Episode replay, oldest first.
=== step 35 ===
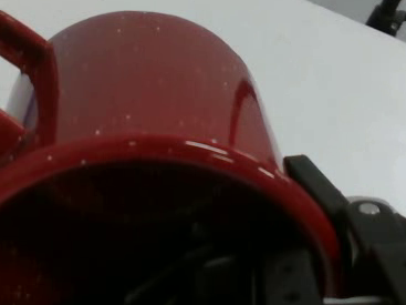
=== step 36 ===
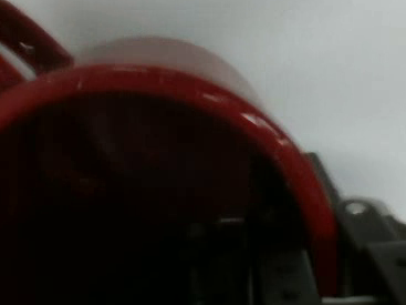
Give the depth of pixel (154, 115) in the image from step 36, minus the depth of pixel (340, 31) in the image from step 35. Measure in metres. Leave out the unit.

-0.335

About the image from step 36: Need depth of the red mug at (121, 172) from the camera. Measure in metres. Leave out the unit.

0.229

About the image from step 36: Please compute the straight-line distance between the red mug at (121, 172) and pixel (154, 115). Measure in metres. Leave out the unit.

0.023

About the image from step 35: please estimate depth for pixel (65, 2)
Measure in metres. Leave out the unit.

0.494

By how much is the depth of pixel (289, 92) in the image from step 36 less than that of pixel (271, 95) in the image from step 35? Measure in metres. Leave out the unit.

0.251

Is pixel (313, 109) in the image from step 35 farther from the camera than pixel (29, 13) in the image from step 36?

Yes.

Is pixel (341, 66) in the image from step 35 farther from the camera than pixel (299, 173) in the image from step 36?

Yes.

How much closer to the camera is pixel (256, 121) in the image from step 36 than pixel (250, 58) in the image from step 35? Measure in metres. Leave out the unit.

0.363

